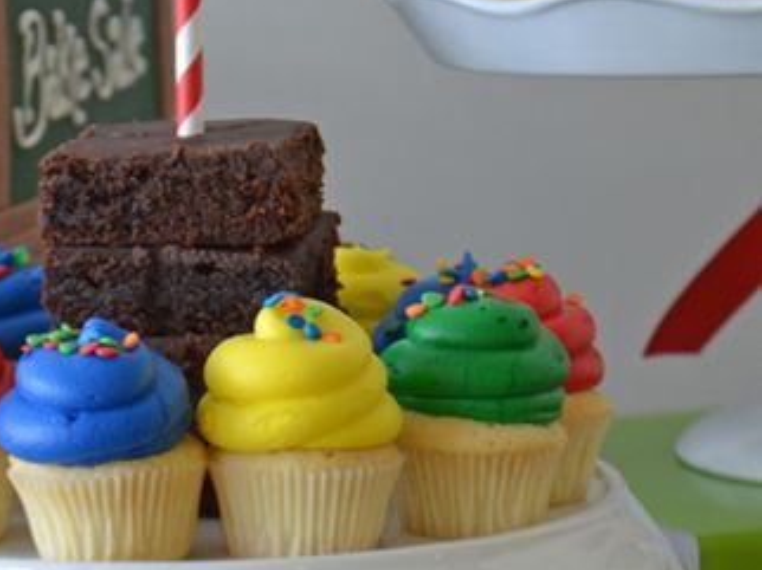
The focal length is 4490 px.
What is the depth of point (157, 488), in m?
1.088
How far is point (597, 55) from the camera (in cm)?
125.9
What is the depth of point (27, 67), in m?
1.309
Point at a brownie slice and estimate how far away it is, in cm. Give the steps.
Location: (188, 282)
Endpoints: (43, 294), (332, 268)
Apparent size = sqrt((332 - 43)^2 + (294 - 268)^2) = 290 px
Physical size ≈ 7.3 cm
Depth = focal length * physical size / apparent size = 4490 * 7.3 / 290 = 113.0 cm
